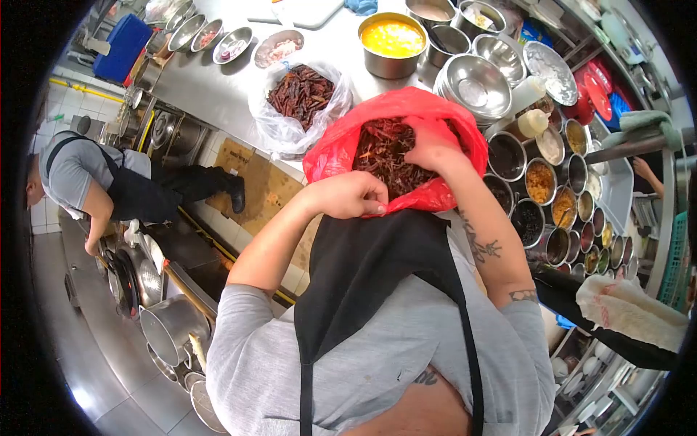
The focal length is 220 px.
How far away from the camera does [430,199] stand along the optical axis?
38.6 cm

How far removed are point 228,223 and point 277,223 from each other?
4.756 ft

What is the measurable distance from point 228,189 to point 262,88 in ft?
3.700

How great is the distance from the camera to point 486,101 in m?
0.421

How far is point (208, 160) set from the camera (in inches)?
55.03

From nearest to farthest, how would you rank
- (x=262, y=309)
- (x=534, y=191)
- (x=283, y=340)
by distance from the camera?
(x=283, y=340) < (x=262, y=309) < (x=534, y=191)

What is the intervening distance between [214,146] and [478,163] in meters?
1.768

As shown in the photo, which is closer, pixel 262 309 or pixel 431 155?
pixel 262 309

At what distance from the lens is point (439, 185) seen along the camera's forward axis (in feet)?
1.268

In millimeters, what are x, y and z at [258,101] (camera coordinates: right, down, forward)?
(-266, -283, 460)

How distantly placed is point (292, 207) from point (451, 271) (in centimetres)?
24.2

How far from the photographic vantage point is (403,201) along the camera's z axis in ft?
1.291

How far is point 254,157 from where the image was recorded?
1.377m

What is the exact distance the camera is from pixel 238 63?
0.548 metres

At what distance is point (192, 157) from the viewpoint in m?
1.282

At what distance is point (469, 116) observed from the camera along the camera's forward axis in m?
0.304

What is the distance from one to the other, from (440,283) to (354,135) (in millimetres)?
307

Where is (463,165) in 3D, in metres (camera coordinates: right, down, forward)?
(0.156, -0.078, 0.321)

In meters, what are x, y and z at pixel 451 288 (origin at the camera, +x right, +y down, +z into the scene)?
(0.107, 0.091, 0.250)

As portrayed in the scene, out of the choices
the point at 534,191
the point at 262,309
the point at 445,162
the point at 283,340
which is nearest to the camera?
the point at 283,340

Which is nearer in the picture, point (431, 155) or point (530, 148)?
point (431, 155)

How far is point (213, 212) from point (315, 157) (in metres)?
1.504

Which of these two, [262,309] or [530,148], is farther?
[530,148]
